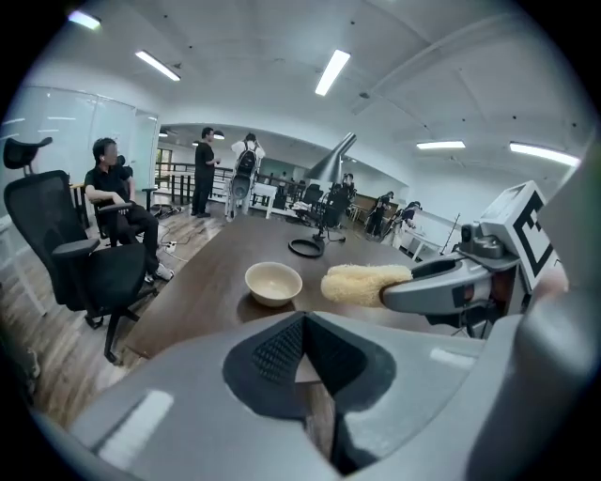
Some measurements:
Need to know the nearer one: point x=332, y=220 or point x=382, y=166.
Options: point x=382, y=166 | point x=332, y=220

point x=332, y=220

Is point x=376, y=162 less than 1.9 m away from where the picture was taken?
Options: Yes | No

No

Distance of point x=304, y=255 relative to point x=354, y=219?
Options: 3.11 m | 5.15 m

5.15 m

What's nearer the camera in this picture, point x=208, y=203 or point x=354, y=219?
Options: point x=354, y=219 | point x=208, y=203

point x=208, y=203

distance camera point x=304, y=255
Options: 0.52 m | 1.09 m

0.52 m

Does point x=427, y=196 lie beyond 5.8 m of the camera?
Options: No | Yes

No

